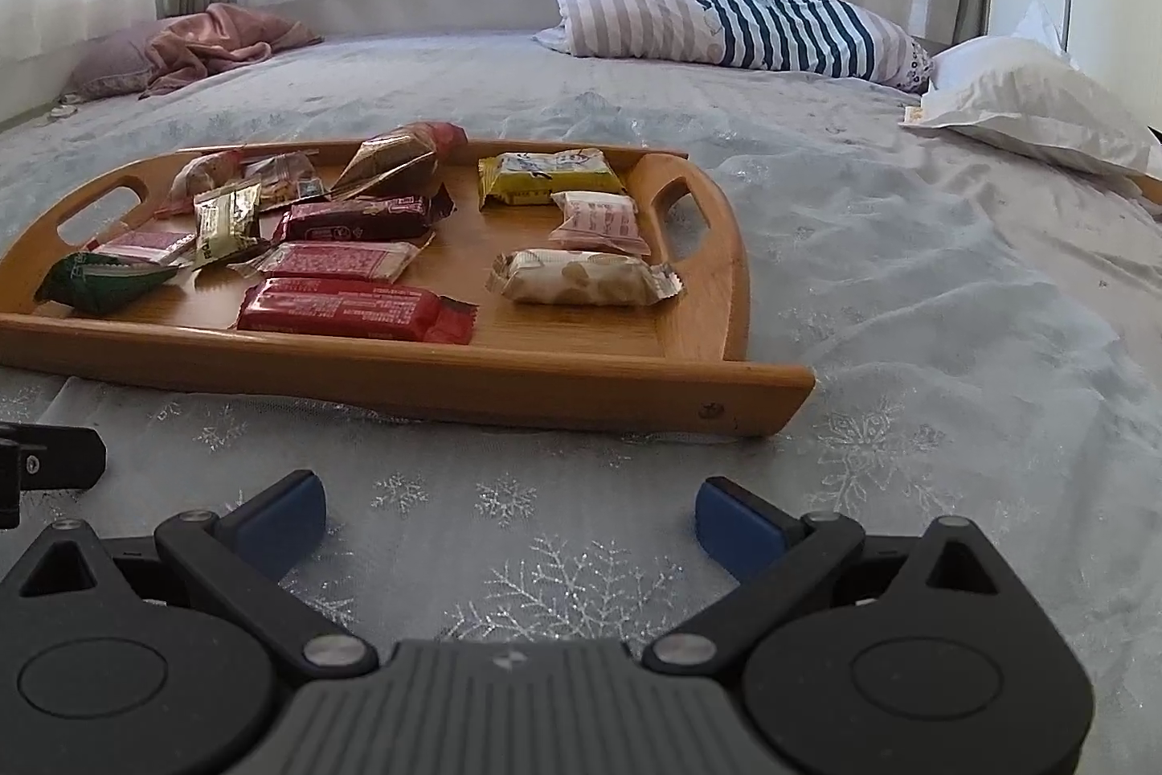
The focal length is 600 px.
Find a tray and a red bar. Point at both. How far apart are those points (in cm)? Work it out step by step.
Tray: pixel (391, 377), depth: about 17.4 cm
Red bar: pixel (351, 310), depth: about 20.0 cm
Offset in the image plane: about 2.8 cm
Depth offset = 20.0 - 17.4 = 2.6 cm
Straight-line distance = sqrt(offset in the image plane^2 + depth offset^2) = sqrt(2.8^2 + 2.6^2) = 3.8 cm
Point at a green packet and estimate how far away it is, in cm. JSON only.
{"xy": [102, 282], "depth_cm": 21.9}
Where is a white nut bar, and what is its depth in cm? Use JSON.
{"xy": [584, 278], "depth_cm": 22.8}
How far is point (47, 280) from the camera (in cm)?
21.3
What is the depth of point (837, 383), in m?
0.192
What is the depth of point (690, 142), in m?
0.424
